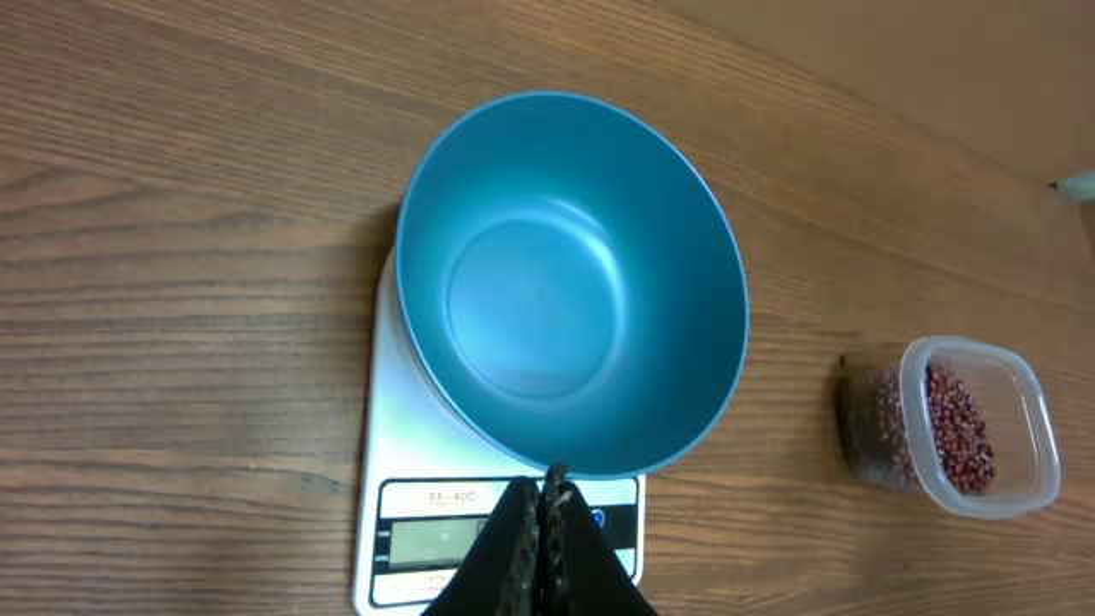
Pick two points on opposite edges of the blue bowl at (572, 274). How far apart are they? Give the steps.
Actual size ~ 16.5 cm
Edges: (487, 103), (656, 468)
Apparent size = sqrt((656 - 487)**2 + (468 - 103)**2) = 402 px
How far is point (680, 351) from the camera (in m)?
0.283
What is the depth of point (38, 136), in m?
0.244
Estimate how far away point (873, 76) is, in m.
0.534
